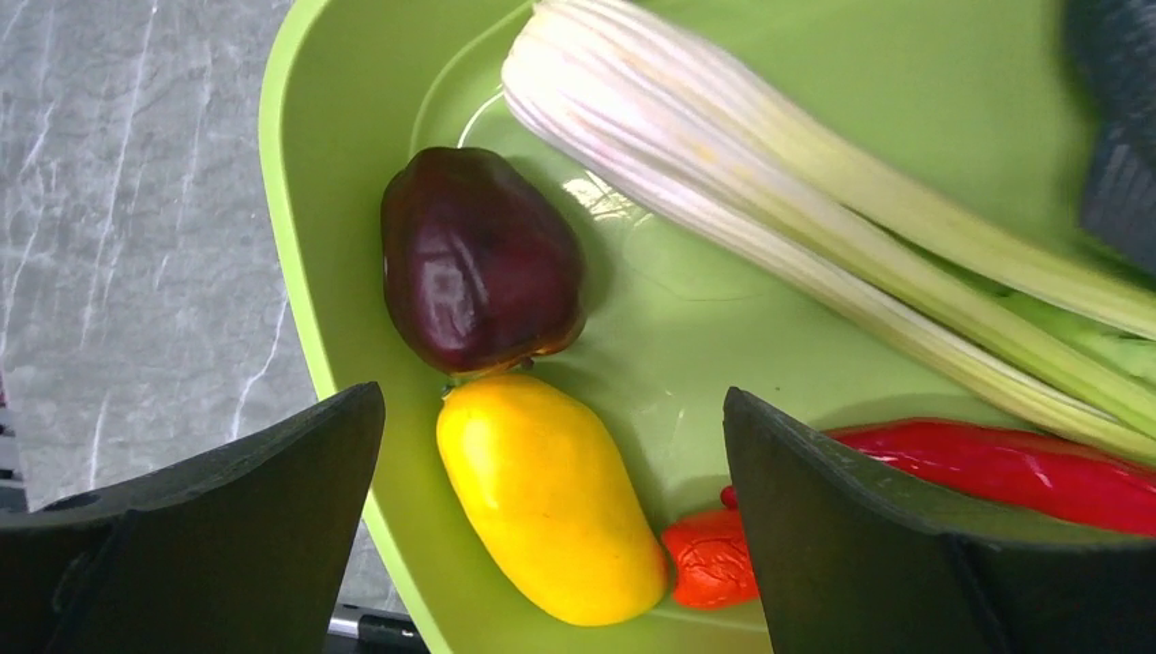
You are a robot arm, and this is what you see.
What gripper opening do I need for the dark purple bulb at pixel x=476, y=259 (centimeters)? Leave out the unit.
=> 6.6
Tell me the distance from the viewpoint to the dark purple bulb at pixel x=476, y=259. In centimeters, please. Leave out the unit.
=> 18.4
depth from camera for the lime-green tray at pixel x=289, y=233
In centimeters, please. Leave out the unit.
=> 18.5
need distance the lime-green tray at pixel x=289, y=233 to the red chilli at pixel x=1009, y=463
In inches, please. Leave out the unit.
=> 10.1
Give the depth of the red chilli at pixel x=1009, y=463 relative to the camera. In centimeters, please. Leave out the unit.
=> 20.5
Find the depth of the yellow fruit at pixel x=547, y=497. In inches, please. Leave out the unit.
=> 8.4
